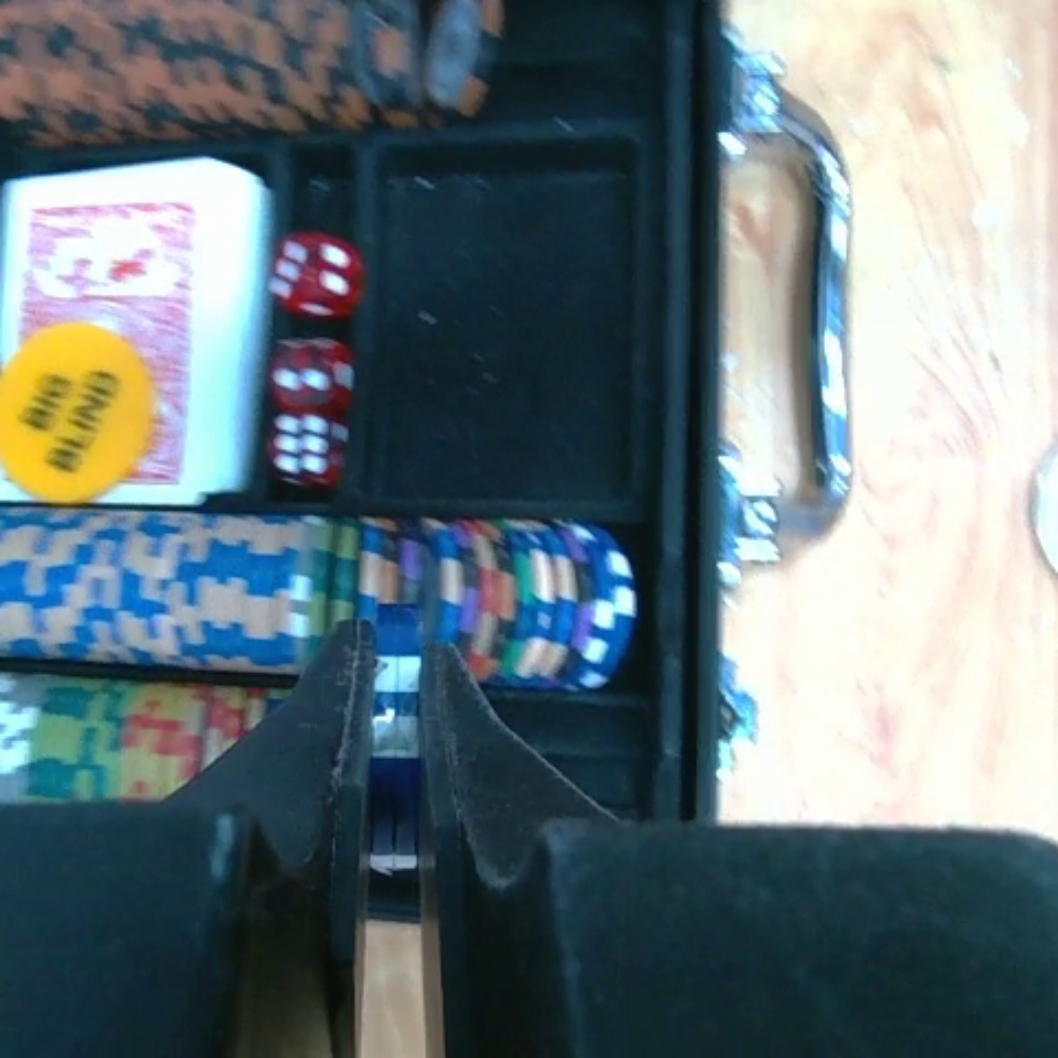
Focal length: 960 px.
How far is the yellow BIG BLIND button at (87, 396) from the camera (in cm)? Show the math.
Actual size ~ 4.6 cm
Edge pixels: (9, 474), (133, 351)
Apparent size = sqrt((133 - 9)**2 + (474 - 351)**2) = 175 px
Depth = focal length * actual size / apparent size = 960 * 4.6 / 175 = 25.2 cm
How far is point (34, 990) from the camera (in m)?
0.030
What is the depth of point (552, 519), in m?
0.234
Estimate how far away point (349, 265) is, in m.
0.252
